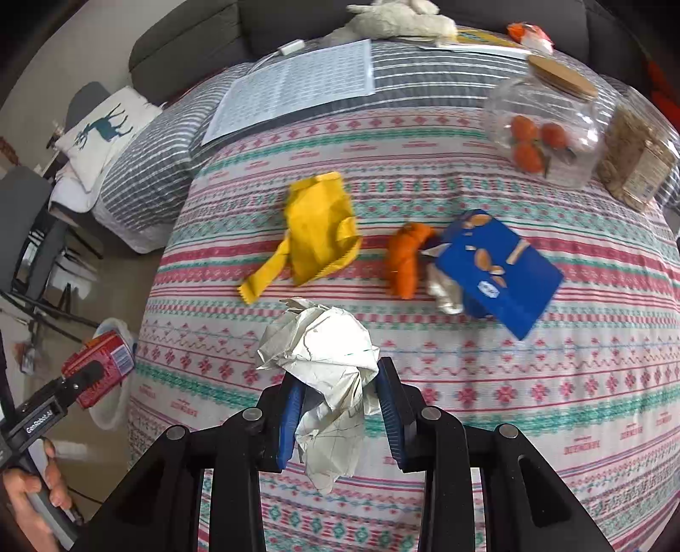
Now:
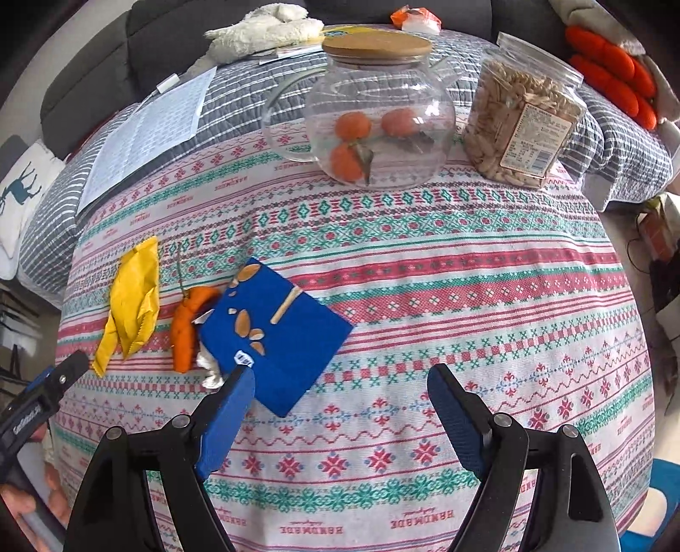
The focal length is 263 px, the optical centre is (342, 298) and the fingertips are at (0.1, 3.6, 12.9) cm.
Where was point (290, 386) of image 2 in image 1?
[523, 317]
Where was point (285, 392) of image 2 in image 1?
[521, 321]
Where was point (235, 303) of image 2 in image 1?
[471, 242]
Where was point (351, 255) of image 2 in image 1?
[542, 229]
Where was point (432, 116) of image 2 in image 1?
[591, 142]
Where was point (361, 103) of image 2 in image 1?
[546, 113]
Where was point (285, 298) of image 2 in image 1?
[515, 246]
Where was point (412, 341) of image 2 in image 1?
[584, 299]
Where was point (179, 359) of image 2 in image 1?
[404, 285]
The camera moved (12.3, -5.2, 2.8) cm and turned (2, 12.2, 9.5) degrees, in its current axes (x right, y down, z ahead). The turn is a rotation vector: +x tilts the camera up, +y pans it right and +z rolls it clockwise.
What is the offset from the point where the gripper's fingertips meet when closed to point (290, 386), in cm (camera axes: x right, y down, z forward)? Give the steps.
In image 1: (523, 317)
Lens distortion: too large to triangulate
Depth: about 14.3 cm
Right of the camera: about -3.0 cm
Down from the camera: about 5.0 cm
From the fingertips = (right, down, depth) - fingertips = (-3.0, 5.0, 14.3) - (0.1, 3.6, 12.9) = (-3.1, 1.4, 1.4) cm
Between the fingers? maybe
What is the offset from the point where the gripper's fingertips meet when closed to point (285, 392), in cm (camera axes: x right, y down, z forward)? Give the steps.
In image 1: (521, 321)
Lens distortion: too large to triangulate
Depth: about 14.2 cm
Right of the camera: about -3.2 cm
Down from the camera: about 5.4 cm
From the fingertips = (right, down, depth) - fingertips = (-3.2, 5.4, 14.2) - (0.1, 3.6, 12.9) = (-3.3, 1.8, 1.3) cm
Between the fingers? no
